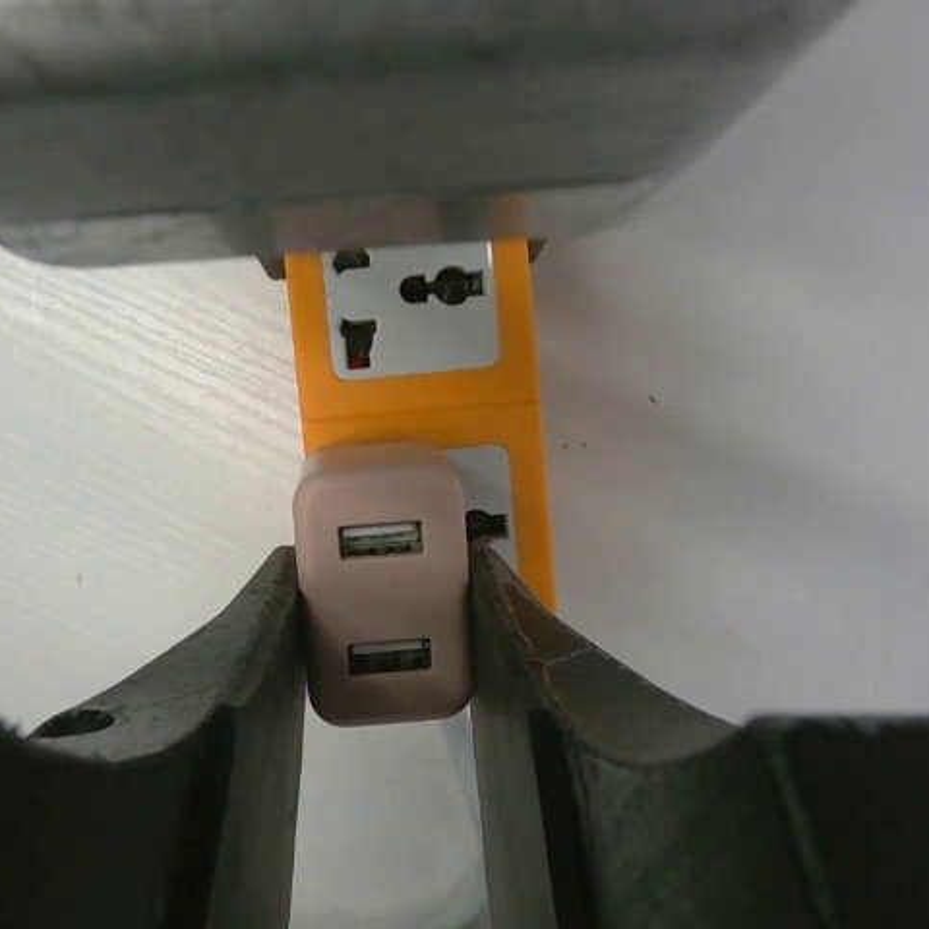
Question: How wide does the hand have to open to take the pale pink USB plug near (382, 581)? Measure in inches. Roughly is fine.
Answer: 1 in

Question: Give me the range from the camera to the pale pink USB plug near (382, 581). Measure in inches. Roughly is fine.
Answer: 5 in

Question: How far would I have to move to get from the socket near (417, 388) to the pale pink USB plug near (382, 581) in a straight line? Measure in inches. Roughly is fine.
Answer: 2 in

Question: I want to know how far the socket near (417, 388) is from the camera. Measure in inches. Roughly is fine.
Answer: 6 in

